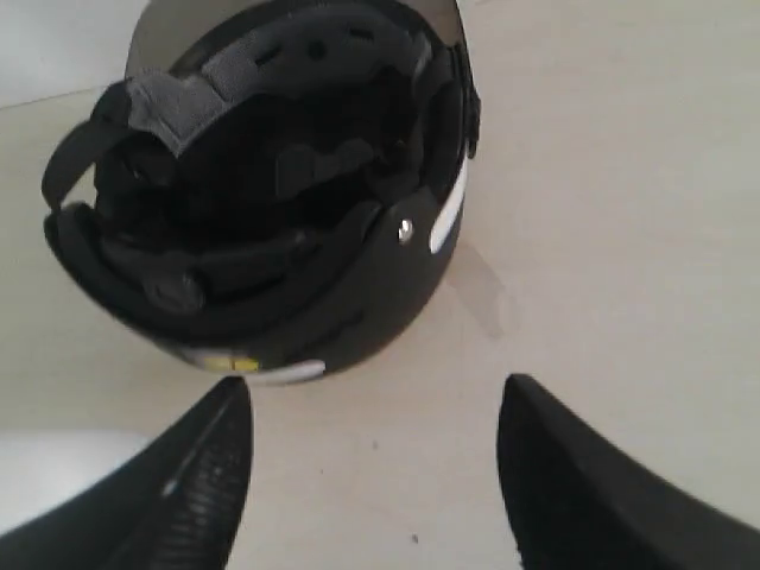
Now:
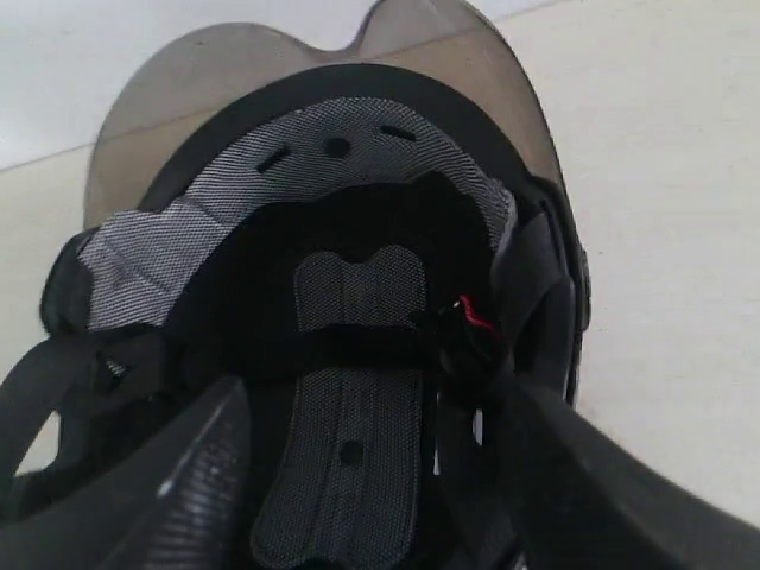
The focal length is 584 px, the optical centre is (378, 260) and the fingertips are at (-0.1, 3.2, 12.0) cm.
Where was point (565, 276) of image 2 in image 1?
[457, 81]
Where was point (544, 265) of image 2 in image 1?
[443, 73]
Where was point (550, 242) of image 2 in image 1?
[450, 65]
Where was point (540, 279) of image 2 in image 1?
[439, 80]
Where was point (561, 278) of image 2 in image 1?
[453, 81]
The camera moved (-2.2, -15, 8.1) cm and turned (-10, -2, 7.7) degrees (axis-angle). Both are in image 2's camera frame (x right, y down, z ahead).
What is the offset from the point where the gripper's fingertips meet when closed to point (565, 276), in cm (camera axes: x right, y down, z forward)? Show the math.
Match in image 1: (457, 81)
Lens distortion: small
Without the rotation = (457, 81) rotated by (10, 2, -7.7) degrees = (451, -51)
Shift in y = -51 - 276 = -327 px
Pixels from centre = -51 - 260 = -311 px
Depth = (focal length × move down - pixels from centre × move ahead) / shift = (584 × (-15) - (-311) × 8.1) / (-327) = (-8760 - (-2519.1)) / (-327) = -6240.9 / (-327) = 19.1 cm
Right of the camera = (x - centre x) × depth / focal length = (565 - 378) × 19.1 / 584 = 6.1 cm
Down from the camera = (y - centre y) × depth / focal length = (276 - 260) × 19.1 / 584 = 0.5 cm
Offset = (right, down, depth) - fingertips = (6.1, 0.5, 19.1) - (-0.1, 3.2, 12.0) = (6.2, -2.7, 7.1) cm
Would closing now pinch that exact spot? no
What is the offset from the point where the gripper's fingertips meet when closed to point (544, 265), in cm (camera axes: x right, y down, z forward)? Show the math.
Match in image 1: (443, 73)
Lens distortion: small
Without the rotation = (443, 73) rotated by (10, 2, -7.7) degrees = (435, -57)
Shift in y = -57 - 265 = -322 px
Pixels from centre = -57 - 260 = -317 px
Depth = (focal length × move down - pixels from centre × move ahead) / shift = (584 × (-15) - (-317) × 8.1) / (-322) = (-8760 - (-2567.7)) / (-322) = -6192.3 / (-322) = 19.2 cm
Right of the camera = (x - centre x) × depth / focal length = (544 - 378) × 19.2 / 584 = 5.5 cm
Down from the camera = (y - centre y) × depth / focal length = (265 - 260) × 19.2 / 584 = 0.2 cm
Offset = (right, down, depth) - fingertips = (5.5, 0.2, 19.2) - (-0.1, 3.2, 12.0) = (5.6, -3.0, 7.2) cm
Would closing now pinch that exact spot? no
